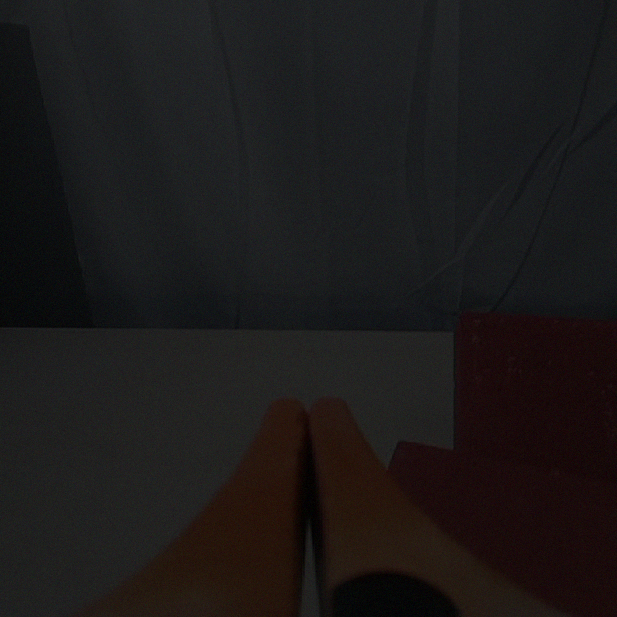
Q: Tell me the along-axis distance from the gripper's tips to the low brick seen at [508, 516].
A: 8.0 in
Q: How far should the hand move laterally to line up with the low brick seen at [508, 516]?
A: right by 4.8 in
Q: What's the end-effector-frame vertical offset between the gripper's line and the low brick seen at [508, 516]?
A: down by 7.5 in
